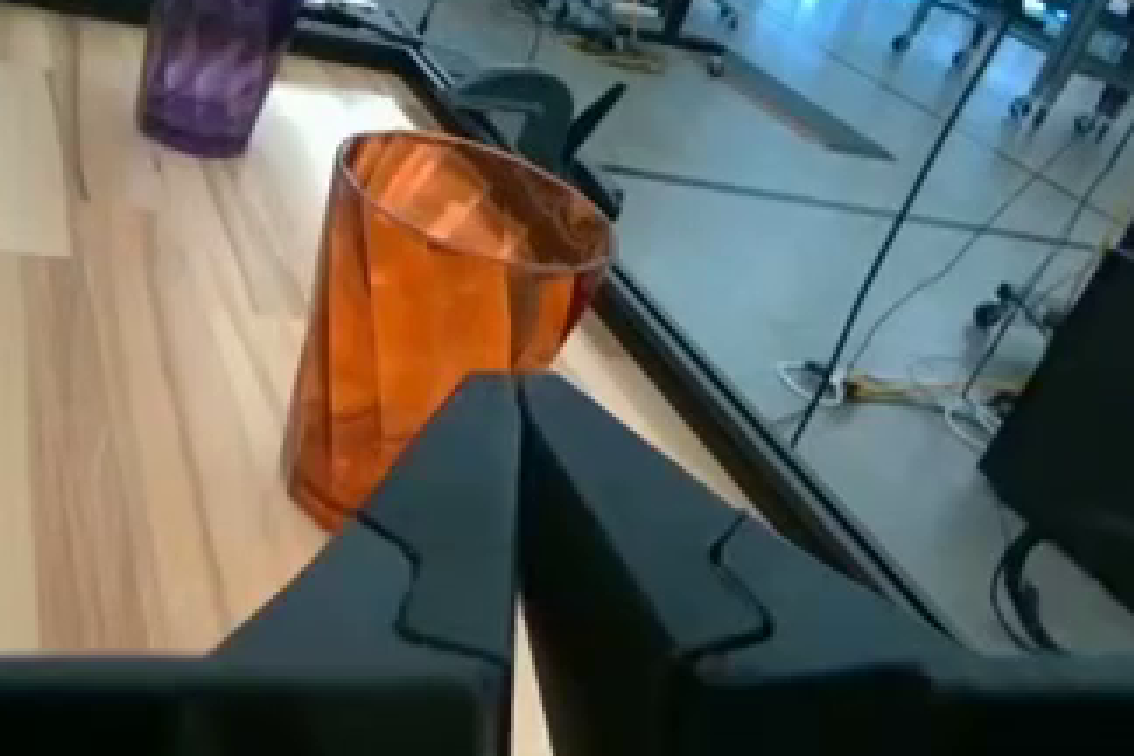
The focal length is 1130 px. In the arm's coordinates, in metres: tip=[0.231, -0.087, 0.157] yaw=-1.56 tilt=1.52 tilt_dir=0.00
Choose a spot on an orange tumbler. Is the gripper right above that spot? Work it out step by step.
Orange tumbler: at (435, 327)
Spot straight below the gripper: below the picture
Error right in the picture ≈ 0.021 m
Error up in the picture ≈ 0.189 m
Picture right, in the arm's axes = (cos(yaw), sin(yaw)) = (cos(-1.56), sin(-1.56)) = (0.011, -1.000)
Picture up, in the arm's axes = (-sin(yaw), cos(yaw)) = (1.000, 0.011)
Move = error right × picture right + error up × picture up = 0.021 × (0.011, -1.000) + 0.189 × (1.000, 0.011) = (0.189, -0.019) m
New position = tip + move = (0.231, -0.087) + (0.189, -0.019) = (0.420, -0.106) m
Distance to move = √(0.189² + (-0.019)²) = 0.190 m
Lined up (within 0.02 m)? 0.190 ≥ 0.02, so no
